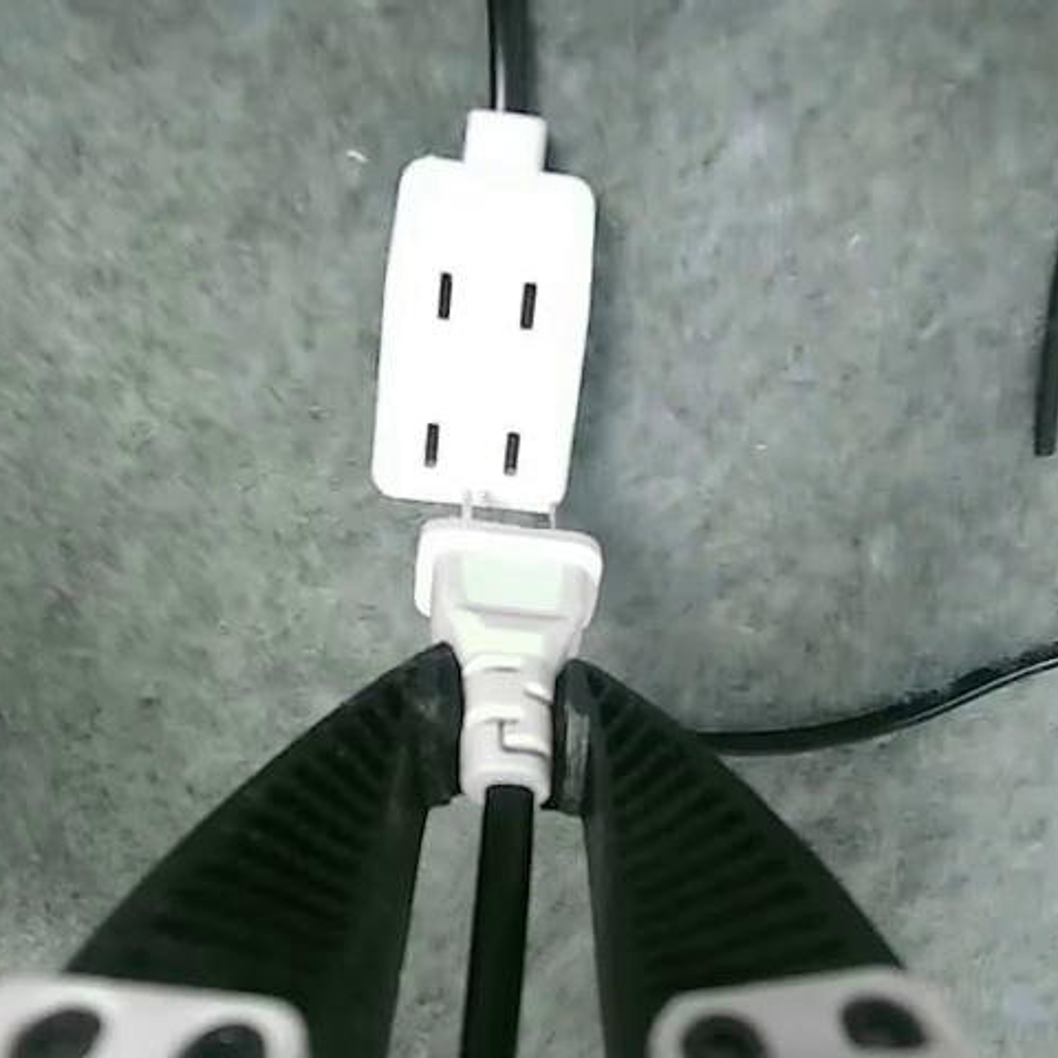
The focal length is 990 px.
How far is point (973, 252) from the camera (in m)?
0.162
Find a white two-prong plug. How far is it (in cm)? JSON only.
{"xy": [505, 600], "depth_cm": 13.6}
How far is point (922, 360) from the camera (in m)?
0.170
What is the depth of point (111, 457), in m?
0.172
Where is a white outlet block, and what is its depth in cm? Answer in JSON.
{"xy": [483, 329], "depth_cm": 14.2}
